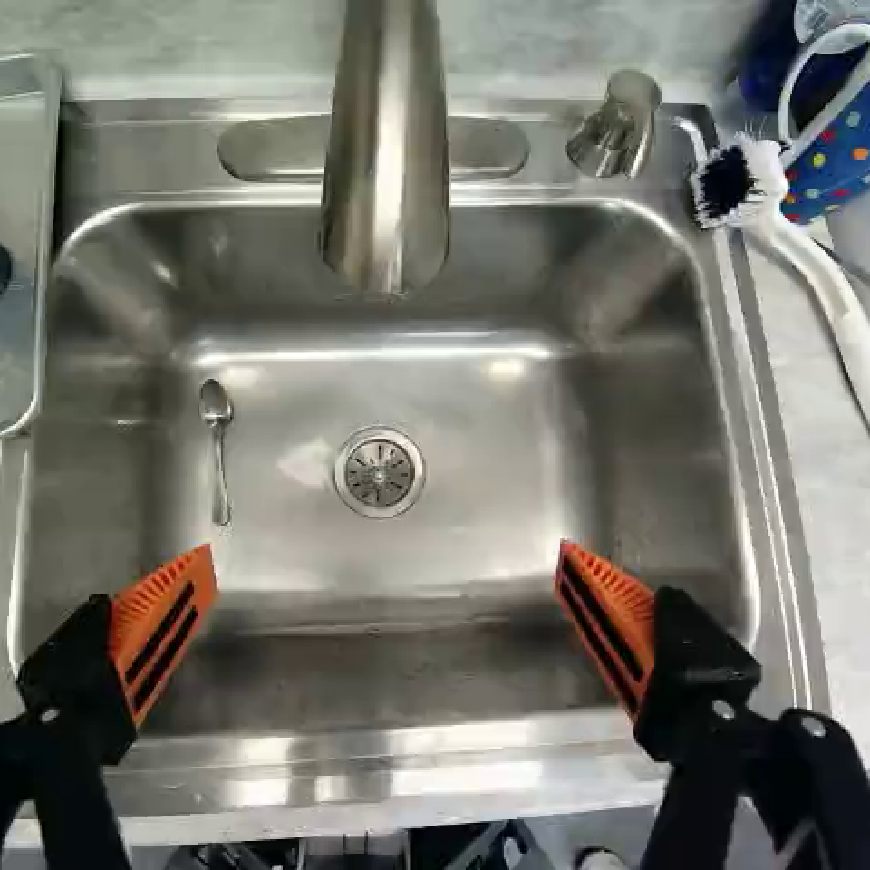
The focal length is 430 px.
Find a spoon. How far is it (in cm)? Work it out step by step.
Pixel: (218, 448)
Edge pixels: (216, 379), (216, 524)
Apparent size = 524 - 379 = 145 px
True size ≈ 17.6 cm
Distance = focal length × true size / apparent size = 430 × 17.6 / 145 = 52.2 cm
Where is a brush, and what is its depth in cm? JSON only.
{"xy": [827, 299], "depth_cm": 34.9}
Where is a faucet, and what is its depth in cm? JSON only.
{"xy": [388, 153], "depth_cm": 14.7}
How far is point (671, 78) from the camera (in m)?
0.39
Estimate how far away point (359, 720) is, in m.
0.31
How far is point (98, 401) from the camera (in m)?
0.39
